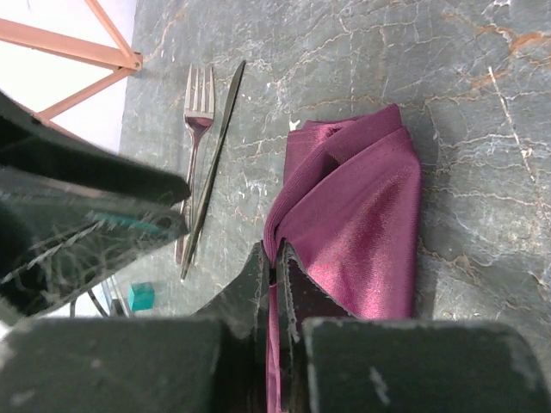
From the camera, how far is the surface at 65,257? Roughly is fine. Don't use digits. Sixteen centimetres.
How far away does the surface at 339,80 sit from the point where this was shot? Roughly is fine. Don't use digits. Twenty centimetres.
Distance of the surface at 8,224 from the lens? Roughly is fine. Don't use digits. Fifteen centimetres.
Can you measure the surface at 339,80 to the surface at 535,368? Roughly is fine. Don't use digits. Nineteen centimetres.
